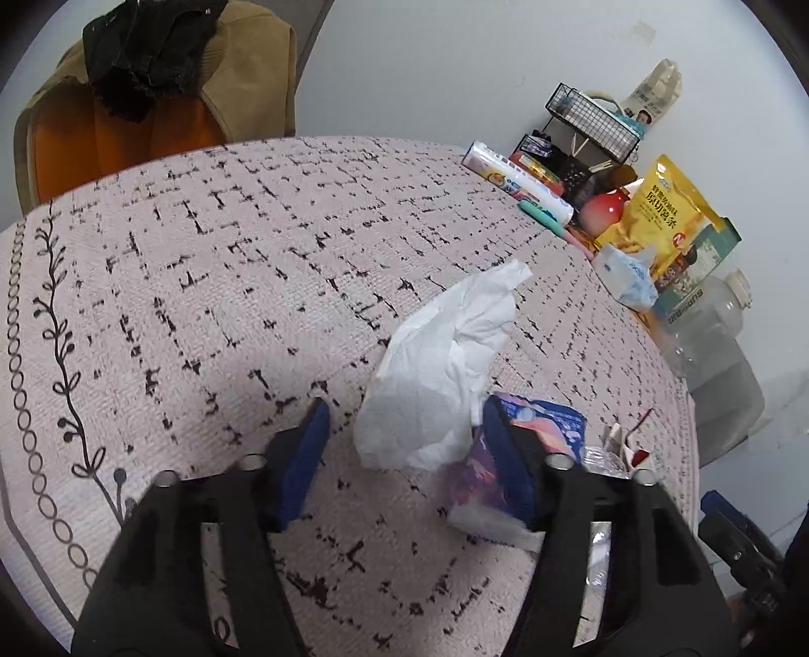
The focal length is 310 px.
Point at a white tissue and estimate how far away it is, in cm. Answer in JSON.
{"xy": [422, 405], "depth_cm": 11.9}
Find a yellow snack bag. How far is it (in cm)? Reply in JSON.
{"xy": [664, 227], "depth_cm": 46.3}
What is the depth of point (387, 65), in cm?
93.1
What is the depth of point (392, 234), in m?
0.232
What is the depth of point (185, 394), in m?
0.102
